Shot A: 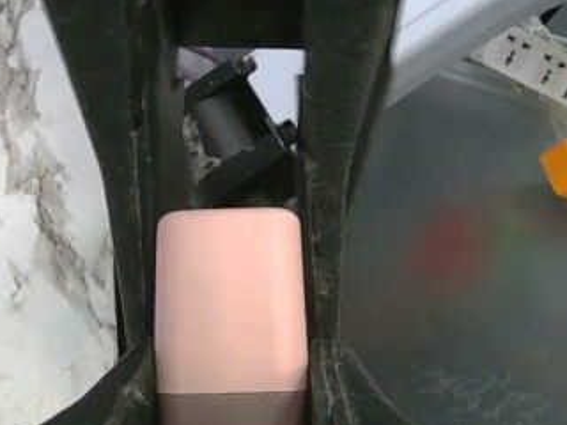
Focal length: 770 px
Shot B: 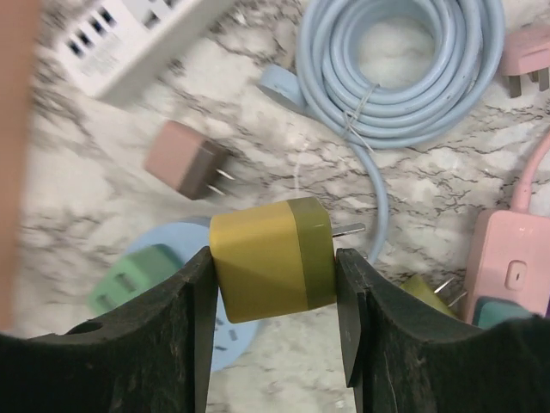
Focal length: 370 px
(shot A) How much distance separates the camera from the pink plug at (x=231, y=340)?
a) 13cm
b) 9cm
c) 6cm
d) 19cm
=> a) 13cm
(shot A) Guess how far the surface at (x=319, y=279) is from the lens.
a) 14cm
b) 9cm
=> a) 14cm
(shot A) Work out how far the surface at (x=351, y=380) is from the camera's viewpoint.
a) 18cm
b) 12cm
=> b) 12cm
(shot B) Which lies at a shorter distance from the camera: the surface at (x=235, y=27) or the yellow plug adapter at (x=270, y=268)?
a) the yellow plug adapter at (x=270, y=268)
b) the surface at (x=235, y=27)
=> a) the yellow plug adapter at (x=270, y=268)
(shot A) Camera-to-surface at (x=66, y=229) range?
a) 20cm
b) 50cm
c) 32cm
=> b) 50cm
